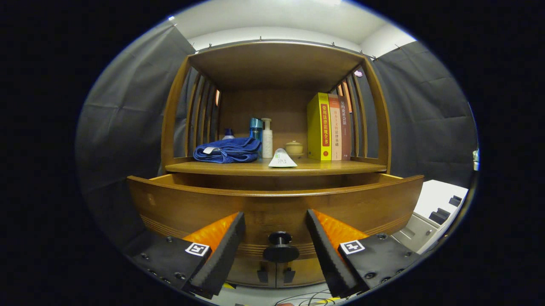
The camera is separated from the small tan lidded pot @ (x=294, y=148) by 22.6 inches.
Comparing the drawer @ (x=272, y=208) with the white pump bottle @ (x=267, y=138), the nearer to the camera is the drawer.
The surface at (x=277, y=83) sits 21.8 inches from the camera.
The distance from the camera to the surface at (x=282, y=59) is 13.8 inches.
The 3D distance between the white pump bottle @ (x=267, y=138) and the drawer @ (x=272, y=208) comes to 17.9 inches.
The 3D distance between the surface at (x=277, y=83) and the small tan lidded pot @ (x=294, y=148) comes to 13.9 inches.
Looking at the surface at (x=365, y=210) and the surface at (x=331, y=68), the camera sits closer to the surface at (x=365, y=210).
